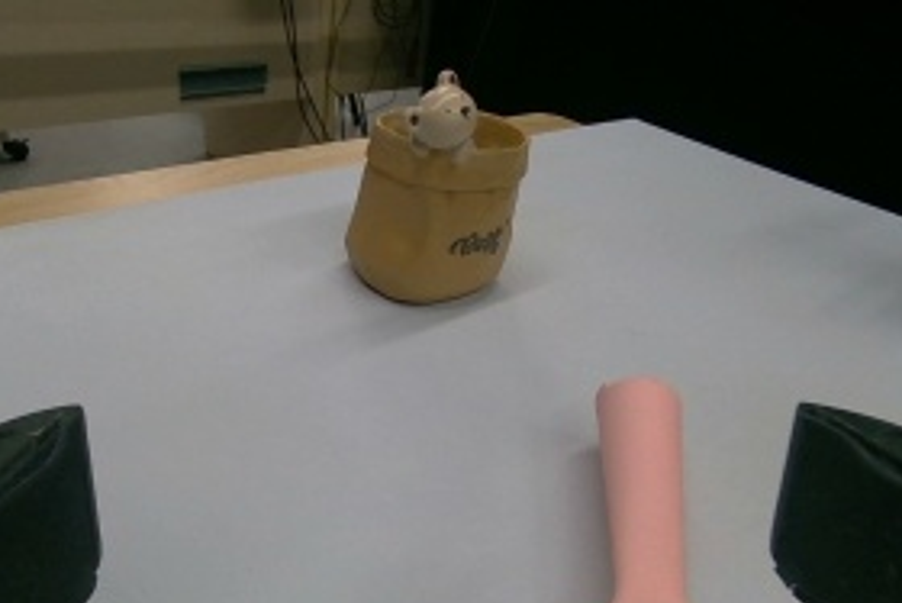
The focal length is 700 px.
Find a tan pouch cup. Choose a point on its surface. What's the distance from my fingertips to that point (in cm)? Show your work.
Where the fingertips would meet: at (420, 433), depth ≈ 11.4 cm
Tan pouch cup: at (430, 233), depth ≈ 32.7 cm
Forward = object depth - fingertip depth = 32.7 - 11.4 = 21.3 cm
Right of the fingertips ≈ 2.2 cm
Down from the fingertips ≈ -7.9 cm
Straight-line distance = √(forward² + right² + down²) = √(21.3² + 2.2² + (-7.9)²) = 22.8 cm
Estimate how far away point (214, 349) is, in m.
0.30
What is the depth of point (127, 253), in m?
0.36
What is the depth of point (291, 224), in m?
0.41
